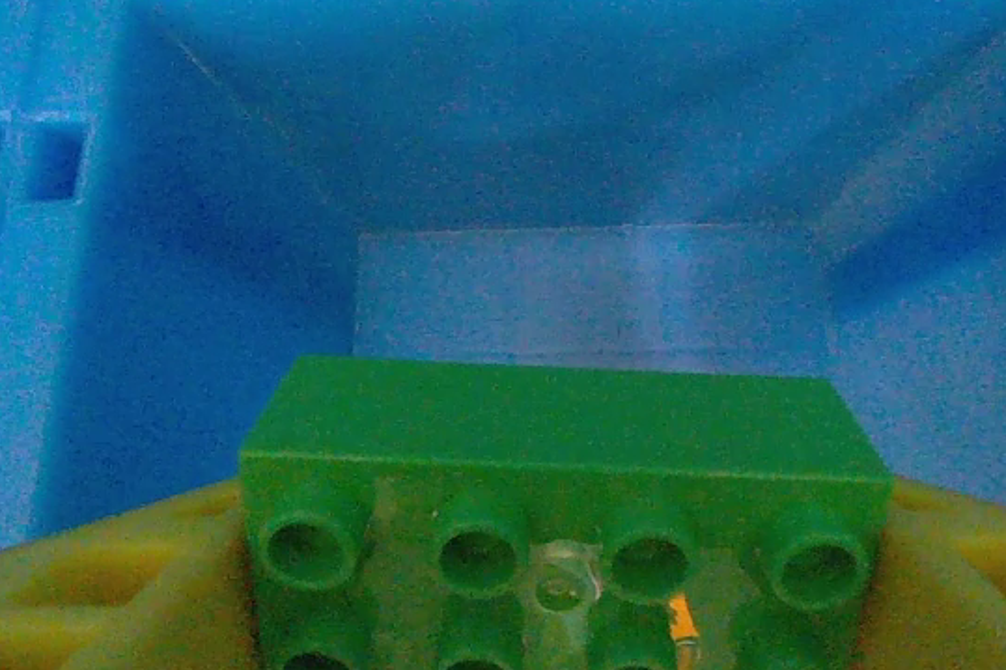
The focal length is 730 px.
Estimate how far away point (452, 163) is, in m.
0.153
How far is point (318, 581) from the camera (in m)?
0.067
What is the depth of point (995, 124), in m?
0.116
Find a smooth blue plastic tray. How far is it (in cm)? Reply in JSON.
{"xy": [790, 137], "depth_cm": 14.6}
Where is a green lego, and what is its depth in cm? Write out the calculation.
Location: (454, 519)
Edge pixels: (247, 515), (885, 515)
Span in pixels = 885 - 247 = 638 px
True span ≈ 6.2 cm
Distance = focal length · true span / span in pixels = 730 · 6.2 / 638 = 7.1 cm
